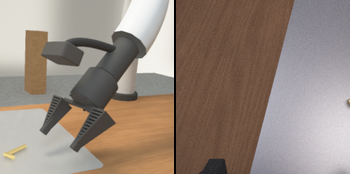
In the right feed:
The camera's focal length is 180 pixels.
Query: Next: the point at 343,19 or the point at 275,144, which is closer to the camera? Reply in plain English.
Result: Of the point at 343,19 and the point at 275,144, the lower depth value goes to the point at 275,144.
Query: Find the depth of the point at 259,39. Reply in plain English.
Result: The range from the camera to the point at 259,39 is 200 millimeters.
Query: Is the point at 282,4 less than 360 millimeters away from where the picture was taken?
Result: yes
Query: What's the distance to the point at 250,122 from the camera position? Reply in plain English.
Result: Along the camera's viewing axis, the point at 250,122 is 164 millimeters out.
